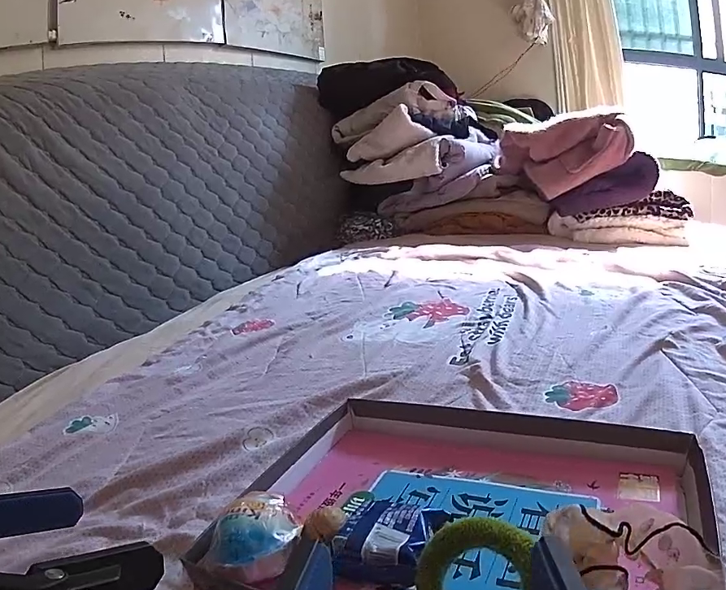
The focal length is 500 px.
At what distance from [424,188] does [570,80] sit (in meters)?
1.600

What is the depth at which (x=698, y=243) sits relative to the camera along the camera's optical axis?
1.080 meters

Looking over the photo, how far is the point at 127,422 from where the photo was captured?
1.689 feet

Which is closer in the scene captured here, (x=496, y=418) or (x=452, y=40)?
(x=496, y=418)

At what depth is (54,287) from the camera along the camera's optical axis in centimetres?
75.9

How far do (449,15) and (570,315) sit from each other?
2663mm

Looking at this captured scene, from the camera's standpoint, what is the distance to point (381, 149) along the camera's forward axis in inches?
55.87

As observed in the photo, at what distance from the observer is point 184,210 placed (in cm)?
104.2

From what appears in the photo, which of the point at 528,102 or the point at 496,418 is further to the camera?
the point at 528,102

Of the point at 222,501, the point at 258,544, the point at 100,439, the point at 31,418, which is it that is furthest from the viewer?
the point at 31,418

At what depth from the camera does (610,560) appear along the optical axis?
175mm

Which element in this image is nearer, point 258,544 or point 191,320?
point 258,544

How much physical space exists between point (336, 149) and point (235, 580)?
1.454 meters

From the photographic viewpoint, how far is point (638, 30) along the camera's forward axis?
2.752 metres

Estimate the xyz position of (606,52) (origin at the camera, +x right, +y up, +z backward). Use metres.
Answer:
(1.187, 1.373, -2.210)

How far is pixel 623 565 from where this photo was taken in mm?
172

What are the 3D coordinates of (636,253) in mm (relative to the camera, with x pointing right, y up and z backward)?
(570, 114, -956)

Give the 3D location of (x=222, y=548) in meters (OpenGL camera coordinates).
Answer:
(-0.085, -0.138, -0.250)

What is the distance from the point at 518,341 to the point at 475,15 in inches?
105.85

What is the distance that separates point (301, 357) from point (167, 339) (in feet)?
1.021

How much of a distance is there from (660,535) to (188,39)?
1.586 meters

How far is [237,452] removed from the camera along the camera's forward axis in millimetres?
427

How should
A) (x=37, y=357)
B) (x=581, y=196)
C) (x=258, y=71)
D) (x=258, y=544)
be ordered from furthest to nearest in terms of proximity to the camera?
(x=258, y=71)
(x=581, y=196)
(x=37, y=357)
(x=258, y=544)
